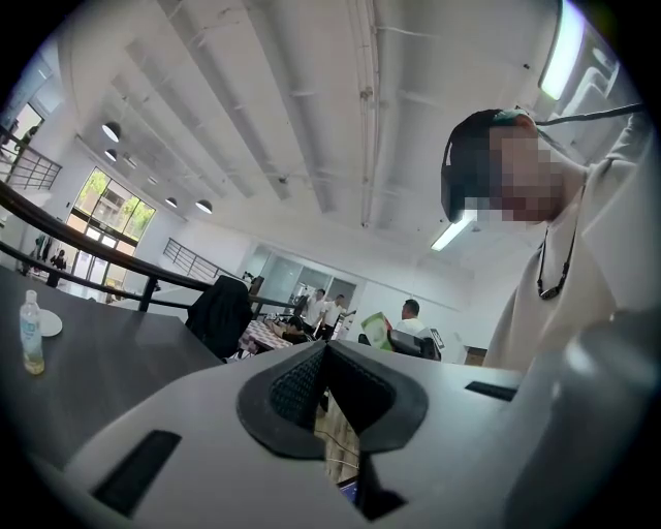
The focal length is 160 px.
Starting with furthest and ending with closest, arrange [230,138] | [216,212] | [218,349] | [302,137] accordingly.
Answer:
[216,212] > [230,138] > [302,137] > [218,349]

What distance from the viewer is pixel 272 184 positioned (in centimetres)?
260.7

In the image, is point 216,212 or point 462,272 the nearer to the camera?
point 462,272

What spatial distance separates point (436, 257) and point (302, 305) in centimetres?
233.9

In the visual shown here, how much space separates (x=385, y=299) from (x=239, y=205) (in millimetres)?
3896

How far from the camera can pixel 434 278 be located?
2236 millimetres

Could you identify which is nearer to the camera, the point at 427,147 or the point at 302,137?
the point at 427,147

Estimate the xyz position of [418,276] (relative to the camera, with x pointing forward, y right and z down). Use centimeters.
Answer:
(230.5, 147.0, 19.4)

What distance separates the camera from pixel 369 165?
4.970 ft

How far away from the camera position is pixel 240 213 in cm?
341.0

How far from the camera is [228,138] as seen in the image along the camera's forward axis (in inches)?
73.04

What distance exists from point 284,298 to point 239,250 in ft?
5.113

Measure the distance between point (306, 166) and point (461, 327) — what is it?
329.0cm

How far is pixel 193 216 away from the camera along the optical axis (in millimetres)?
3730

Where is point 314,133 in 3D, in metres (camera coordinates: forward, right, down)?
(1.512, -0.147, -1.521)

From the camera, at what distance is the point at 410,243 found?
246.0 centimetres

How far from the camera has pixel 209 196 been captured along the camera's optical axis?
350.7cm
